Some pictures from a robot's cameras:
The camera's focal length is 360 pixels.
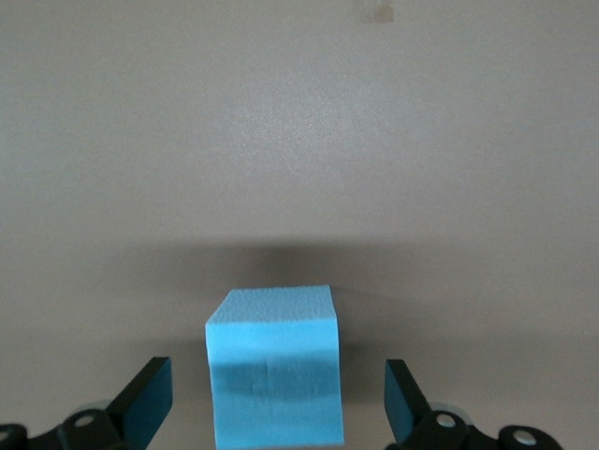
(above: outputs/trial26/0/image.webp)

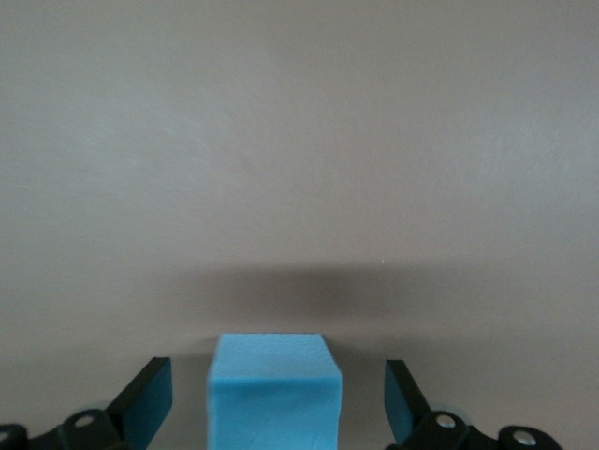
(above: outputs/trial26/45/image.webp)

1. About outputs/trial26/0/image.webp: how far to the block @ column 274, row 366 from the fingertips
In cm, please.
2.2
